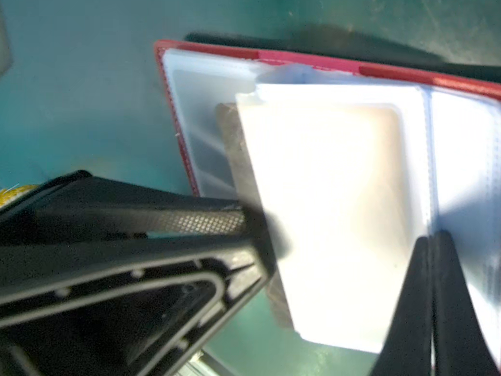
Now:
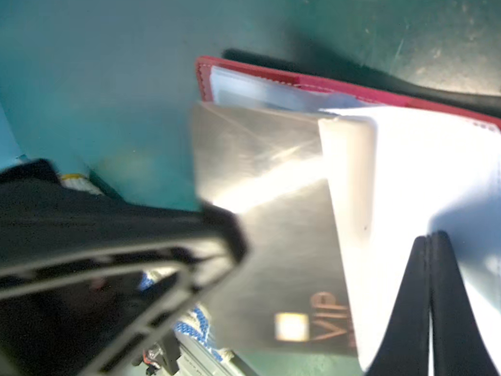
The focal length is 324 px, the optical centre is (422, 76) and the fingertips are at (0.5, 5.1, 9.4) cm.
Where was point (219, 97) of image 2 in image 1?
[173, 77]
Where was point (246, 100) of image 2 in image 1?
[203, 77]
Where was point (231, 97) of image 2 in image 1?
[187, 75]
